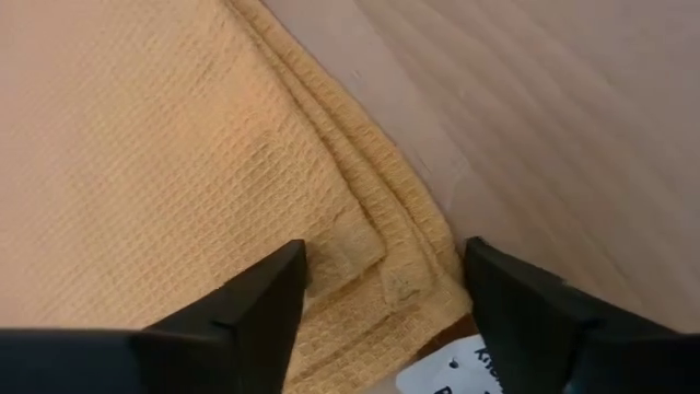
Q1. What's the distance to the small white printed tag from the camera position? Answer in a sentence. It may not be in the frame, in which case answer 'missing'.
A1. The z-distance from the camera to the small white printed tag is 10.6 cm.

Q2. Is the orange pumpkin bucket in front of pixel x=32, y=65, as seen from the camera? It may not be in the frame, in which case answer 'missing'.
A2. missing

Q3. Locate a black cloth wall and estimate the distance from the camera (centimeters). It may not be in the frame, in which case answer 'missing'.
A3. missing

